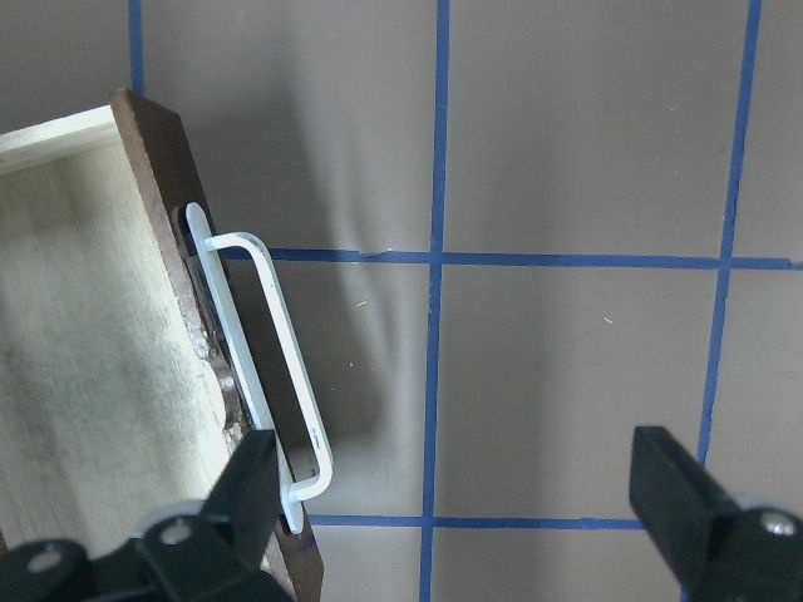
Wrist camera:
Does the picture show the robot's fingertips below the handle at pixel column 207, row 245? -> Yes.
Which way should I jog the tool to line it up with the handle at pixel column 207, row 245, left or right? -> Left.
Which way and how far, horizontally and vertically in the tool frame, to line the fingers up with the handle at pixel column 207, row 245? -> 0.126 meters to the left, 0.034 meters up.
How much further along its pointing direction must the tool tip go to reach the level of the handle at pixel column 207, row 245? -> 0.168 meters.
